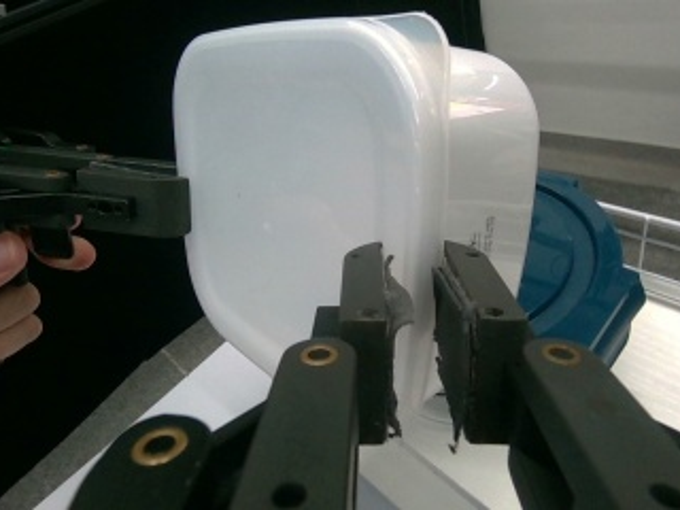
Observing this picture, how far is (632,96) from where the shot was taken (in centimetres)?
144.9

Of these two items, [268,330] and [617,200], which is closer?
[268,330]

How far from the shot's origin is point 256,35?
14.5cm

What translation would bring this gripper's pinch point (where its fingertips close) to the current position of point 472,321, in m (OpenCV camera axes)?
(0.006, 0.005, -0.035)

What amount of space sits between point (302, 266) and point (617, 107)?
172.5cm

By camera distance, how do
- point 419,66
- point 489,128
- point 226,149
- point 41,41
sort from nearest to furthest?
point 419,66
point 489,128
point 226,149
point 41,41

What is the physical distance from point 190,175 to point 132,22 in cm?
104.7

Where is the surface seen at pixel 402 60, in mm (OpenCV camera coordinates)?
(13, -42, 98)

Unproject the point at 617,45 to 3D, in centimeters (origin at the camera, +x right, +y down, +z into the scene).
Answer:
(86.7, -65.6, 137.9)

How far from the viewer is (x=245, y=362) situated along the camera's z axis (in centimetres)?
58.6

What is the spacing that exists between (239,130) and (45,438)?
150.4 cm

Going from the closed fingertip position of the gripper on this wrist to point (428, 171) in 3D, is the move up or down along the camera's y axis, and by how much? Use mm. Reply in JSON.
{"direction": "up", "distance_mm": 25}

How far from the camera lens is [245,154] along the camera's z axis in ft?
0.556

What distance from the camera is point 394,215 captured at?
108mm

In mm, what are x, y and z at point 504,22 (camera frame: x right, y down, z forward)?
(581, -821, 1583)

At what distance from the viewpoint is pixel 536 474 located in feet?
0.214

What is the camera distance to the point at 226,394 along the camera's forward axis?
0.559m

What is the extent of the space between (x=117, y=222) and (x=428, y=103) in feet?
0.456

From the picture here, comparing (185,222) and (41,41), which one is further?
(41,41)

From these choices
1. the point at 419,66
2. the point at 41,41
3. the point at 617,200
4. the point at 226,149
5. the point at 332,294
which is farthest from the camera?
the point at 617,200

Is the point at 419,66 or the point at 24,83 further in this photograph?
the point at 24,83

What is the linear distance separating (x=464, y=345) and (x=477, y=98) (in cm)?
7.3

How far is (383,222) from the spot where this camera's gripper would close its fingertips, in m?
0.016

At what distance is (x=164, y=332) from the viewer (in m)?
1.460

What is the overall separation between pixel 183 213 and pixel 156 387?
1474 mm

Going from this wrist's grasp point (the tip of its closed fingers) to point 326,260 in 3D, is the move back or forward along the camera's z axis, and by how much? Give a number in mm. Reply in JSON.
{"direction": "forward", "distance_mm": 37}

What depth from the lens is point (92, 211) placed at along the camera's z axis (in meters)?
0.181
